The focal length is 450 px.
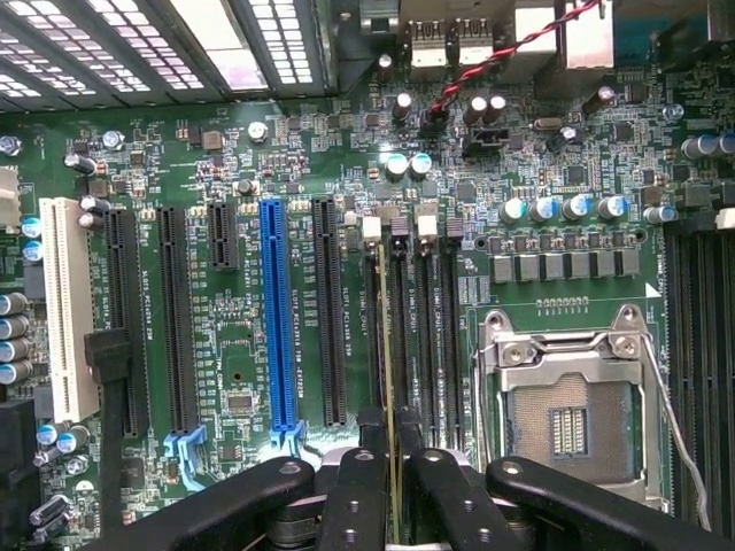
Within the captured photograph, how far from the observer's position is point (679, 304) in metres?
0.18

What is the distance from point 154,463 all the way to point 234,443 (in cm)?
3.5

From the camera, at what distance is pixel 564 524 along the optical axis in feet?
0.29

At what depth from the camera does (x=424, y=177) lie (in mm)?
184

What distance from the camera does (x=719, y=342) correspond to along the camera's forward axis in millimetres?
186

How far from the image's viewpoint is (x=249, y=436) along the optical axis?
0.19 m

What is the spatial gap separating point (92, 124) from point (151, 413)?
12.2 centimetres

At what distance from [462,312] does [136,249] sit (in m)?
0.14

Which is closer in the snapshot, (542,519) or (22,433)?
(542,519)

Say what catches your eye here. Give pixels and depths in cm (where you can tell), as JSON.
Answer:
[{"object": "open processor socket", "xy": [570, 418], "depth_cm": 18.6}, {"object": "green motherboard", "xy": [541, 230], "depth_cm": 18.6}, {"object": "ram", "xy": [387, 379]}]

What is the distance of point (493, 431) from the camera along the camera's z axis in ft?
0.61

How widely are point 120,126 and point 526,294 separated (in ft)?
0.59

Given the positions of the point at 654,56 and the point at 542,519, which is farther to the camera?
the point at 654,56

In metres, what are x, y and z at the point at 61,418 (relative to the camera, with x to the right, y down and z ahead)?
(-0.116, 0.053, 0.171)

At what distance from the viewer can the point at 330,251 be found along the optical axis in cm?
18.1

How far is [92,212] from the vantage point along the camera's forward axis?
176 millimetres

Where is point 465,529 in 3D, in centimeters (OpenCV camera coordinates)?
(1.7, 4.2, 7.6)

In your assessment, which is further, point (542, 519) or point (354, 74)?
point (354, 74)
